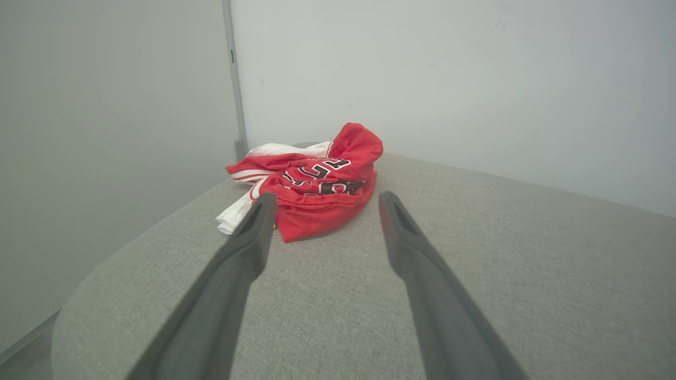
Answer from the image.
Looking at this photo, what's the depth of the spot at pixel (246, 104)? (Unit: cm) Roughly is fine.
90 centimetres.
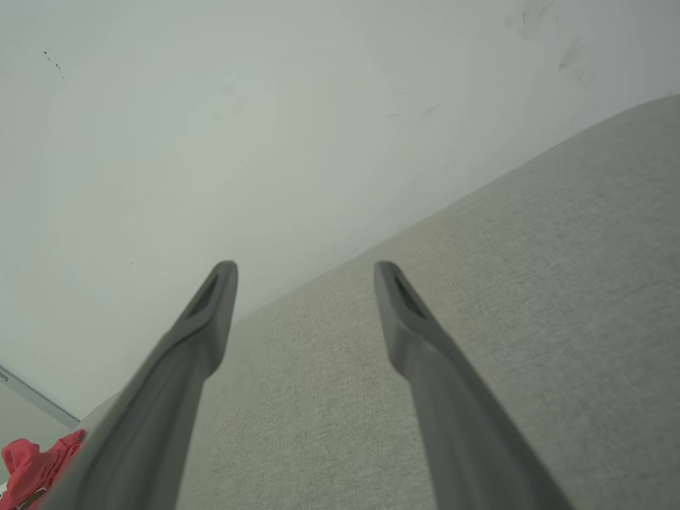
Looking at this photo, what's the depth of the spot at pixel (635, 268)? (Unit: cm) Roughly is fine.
24 centimetres.
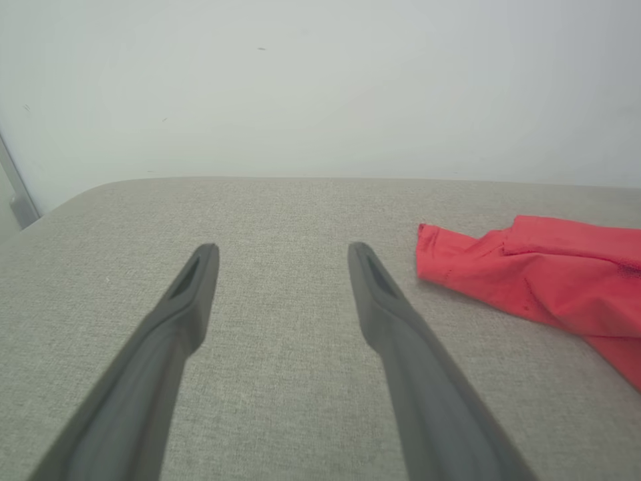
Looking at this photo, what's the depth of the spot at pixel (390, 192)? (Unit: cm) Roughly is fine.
42 centimetres.
